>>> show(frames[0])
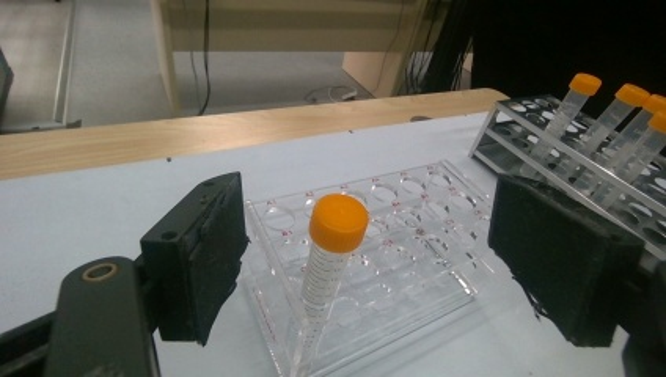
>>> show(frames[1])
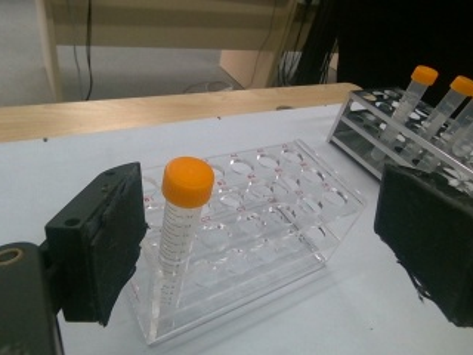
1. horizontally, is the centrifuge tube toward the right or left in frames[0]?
Right
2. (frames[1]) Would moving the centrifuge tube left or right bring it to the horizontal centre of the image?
Left
